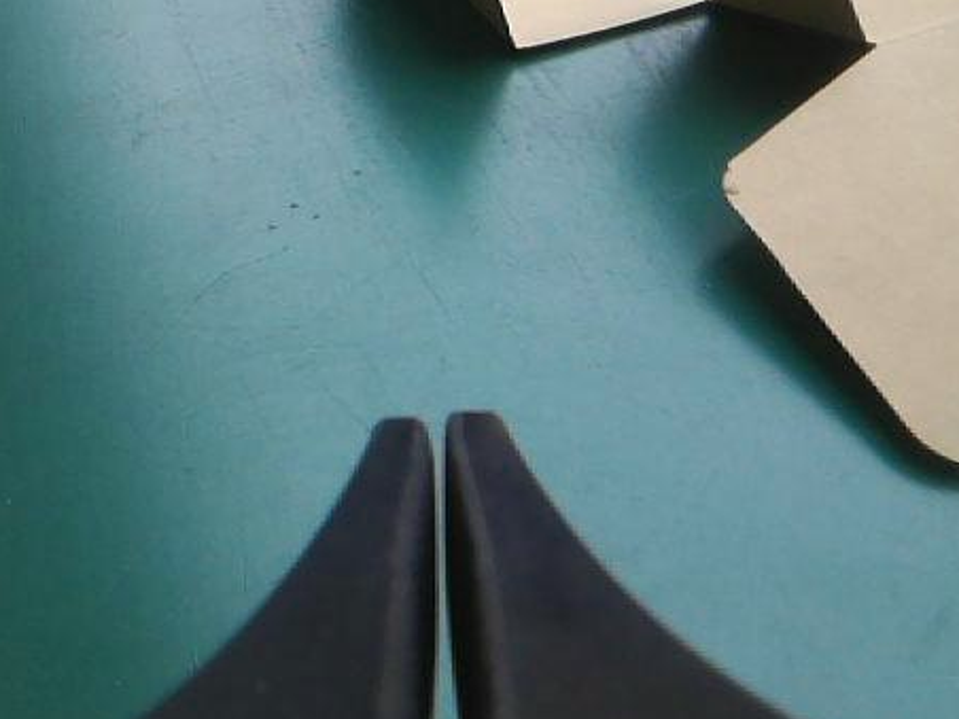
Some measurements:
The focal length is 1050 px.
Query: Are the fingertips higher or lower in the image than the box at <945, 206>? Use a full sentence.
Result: The fingertips are lower in the image.
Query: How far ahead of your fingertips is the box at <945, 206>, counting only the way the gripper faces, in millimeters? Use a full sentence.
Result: In the pointing direction, the distance still to close between the jaws and the box at <945, 206> is 274 mm.
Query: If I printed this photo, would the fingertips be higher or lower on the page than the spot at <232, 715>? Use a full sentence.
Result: The fingertips are higher in the photo.
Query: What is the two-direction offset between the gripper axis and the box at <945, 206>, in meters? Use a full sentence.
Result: The alignment correction needed for the box at <945, 206> in the gripper's own frame is 0.198 m right and 0.067 m down.
